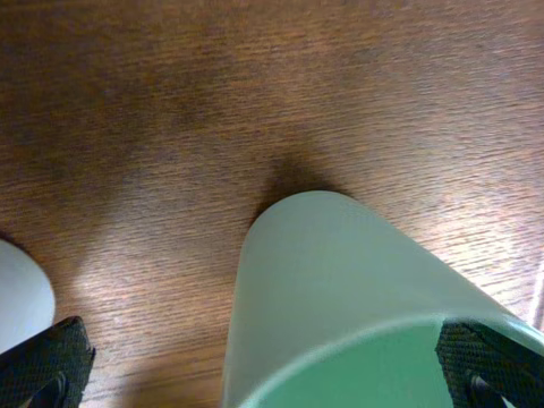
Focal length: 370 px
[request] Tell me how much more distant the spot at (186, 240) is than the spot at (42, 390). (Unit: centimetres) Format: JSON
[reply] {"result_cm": 6.9}
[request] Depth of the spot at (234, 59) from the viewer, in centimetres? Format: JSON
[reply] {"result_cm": 12.1}
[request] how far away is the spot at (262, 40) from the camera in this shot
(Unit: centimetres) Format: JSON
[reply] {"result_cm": 12.0}
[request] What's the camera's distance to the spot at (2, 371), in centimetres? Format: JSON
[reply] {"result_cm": 6.6}
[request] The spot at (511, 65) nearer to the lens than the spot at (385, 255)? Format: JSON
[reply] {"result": false}
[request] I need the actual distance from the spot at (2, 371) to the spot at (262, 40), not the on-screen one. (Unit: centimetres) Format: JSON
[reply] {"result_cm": 11.0}
